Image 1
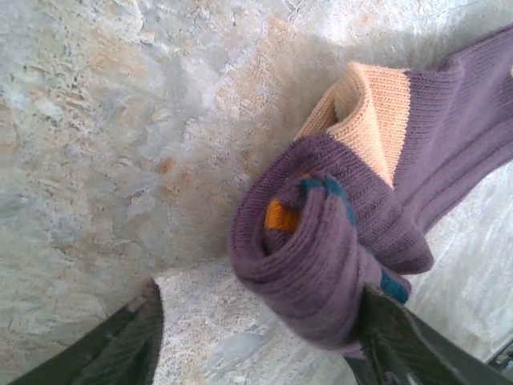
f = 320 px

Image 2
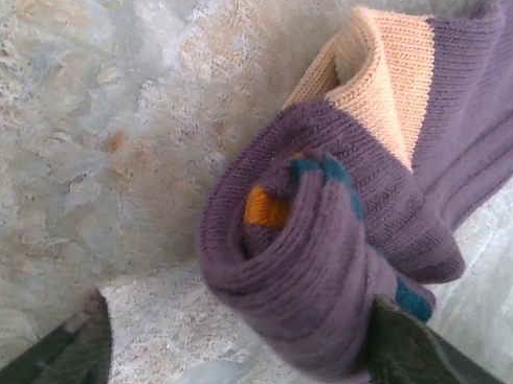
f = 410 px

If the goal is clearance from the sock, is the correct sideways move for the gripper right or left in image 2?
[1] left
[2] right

1

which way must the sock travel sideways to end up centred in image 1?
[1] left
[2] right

1

